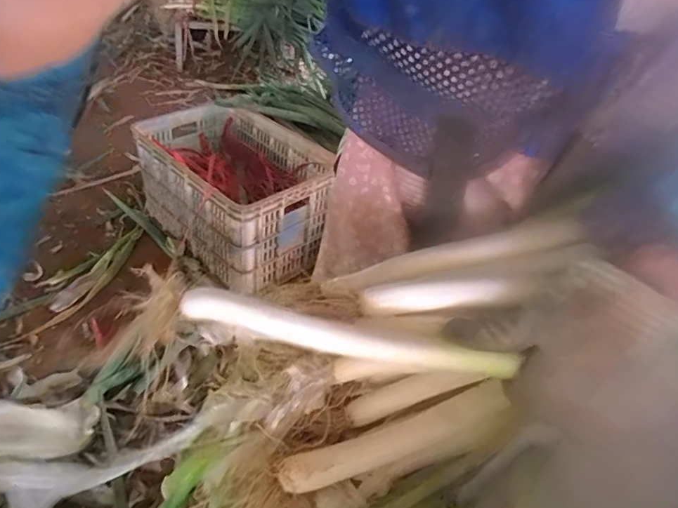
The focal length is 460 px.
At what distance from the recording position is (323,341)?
341 millimetres

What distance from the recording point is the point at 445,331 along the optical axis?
13.67 inches

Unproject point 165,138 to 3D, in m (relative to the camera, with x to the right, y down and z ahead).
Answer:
(-0.514, -0.340, 1.299)

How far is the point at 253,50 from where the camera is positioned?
216.2 cm

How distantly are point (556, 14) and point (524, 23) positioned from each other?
14 millimetres

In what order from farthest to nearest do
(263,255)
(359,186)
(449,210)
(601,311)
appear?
(263,255), (359,186), (449,210), (601,311)

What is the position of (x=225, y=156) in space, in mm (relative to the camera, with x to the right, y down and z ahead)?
(-343, -294, 1345)

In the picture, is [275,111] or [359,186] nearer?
[359,186]

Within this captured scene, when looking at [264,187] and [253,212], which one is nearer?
[253,212]

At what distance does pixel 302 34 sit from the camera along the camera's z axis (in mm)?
2193

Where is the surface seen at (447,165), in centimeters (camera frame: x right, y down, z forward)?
(9.3, -7.7, 41.6)

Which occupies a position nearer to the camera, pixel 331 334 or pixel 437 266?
pixel 331 334

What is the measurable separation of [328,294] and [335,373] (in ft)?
0.202

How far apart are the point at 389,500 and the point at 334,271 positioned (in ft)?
0.776

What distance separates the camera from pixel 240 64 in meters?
2.136

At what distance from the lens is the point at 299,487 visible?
35.2cm

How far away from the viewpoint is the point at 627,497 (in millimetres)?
344

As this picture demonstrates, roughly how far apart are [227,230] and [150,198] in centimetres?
39.1

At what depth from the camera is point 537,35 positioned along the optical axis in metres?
0.203

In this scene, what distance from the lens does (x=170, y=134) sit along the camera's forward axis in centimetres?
131.3

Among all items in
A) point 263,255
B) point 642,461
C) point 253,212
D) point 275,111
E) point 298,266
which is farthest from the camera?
point 275,111

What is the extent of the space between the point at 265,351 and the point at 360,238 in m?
0.184

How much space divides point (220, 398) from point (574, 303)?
0.914ft
